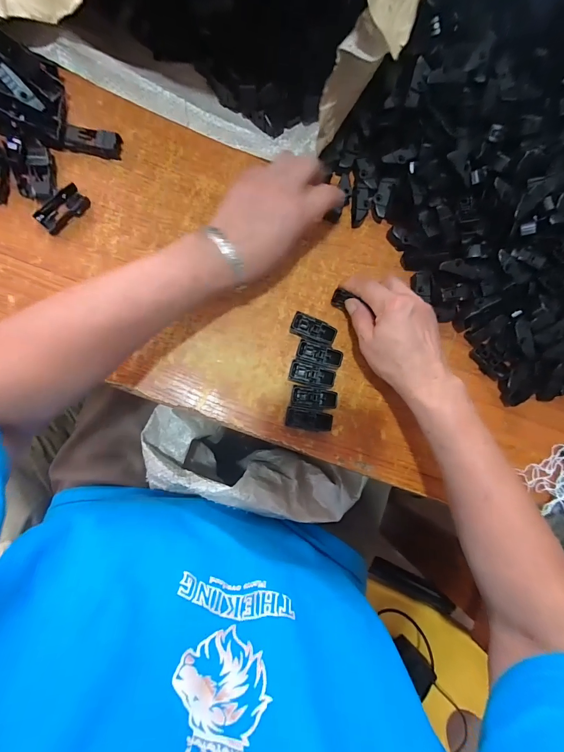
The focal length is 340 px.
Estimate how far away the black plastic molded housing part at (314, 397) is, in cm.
37.5
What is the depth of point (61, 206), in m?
0.352
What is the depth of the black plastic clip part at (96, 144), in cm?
36.4
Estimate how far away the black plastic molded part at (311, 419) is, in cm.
37.2
